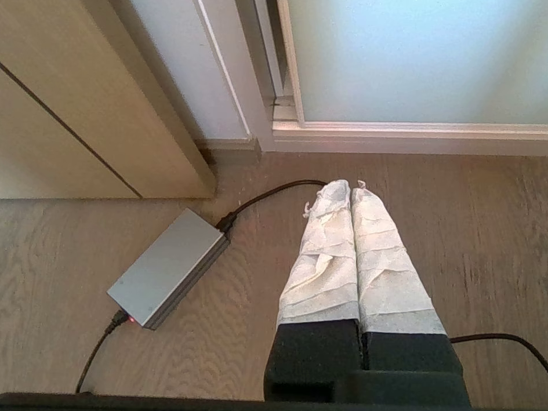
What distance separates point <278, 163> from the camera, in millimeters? About 852 millimeters
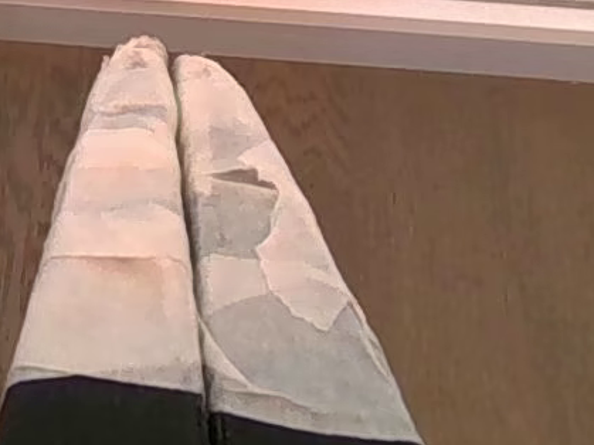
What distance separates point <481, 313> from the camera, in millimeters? About 819 millimeters
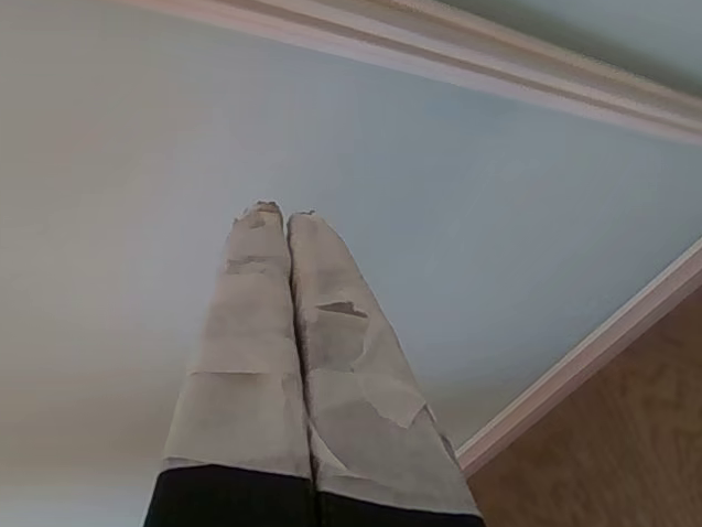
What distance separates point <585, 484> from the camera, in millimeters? About 842 millimeters
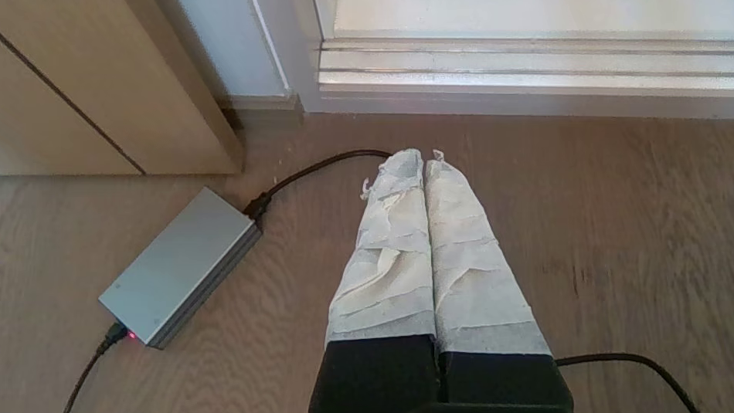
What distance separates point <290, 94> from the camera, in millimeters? About 795 millimeters
